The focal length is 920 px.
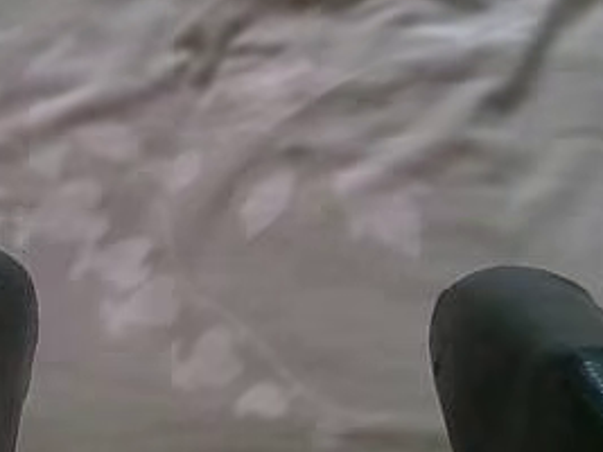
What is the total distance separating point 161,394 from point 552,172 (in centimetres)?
17.0

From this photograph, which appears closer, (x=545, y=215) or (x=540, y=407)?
(x=540, y=407)

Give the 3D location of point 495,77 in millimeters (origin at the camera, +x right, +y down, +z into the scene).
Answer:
(75, -59, 376)

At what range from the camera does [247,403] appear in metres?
0.29

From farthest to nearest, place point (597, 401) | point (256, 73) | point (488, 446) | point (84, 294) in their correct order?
point (256, 73) → point (84, 294) → point (488, 446) → point (597, 401)

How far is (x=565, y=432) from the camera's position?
75mm

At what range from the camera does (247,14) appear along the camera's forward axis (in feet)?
1.25

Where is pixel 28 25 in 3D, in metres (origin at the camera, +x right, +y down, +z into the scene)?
(-0.112, -0.082, 0.360)

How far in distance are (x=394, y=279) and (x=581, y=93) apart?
4.72 inches

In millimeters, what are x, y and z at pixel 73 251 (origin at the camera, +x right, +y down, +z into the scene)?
(-80, 9, 308)

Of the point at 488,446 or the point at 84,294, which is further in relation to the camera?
the point at 84,294

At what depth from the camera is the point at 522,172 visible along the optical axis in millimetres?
352

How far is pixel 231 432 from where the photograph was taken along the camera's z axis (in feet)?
0.93

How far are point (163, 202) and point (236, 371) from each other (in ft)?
0.23

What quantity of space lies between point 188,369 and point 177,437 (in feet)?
0.08

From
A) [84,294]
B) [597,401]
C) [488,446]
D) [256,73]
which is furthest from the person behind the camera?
[256,73]

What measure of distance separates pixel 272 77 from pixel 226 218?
69 millimetres

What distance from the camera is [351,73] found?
1.209 feet

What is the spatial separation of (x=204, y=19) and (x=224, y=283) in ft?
0.41

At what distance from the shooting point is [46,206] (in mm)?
317

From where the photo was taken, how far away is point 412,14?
0.39m

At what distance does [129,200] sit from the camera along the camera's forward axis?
1.061 feet

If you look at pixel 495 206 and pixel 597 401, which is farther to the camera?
pixel 495 206
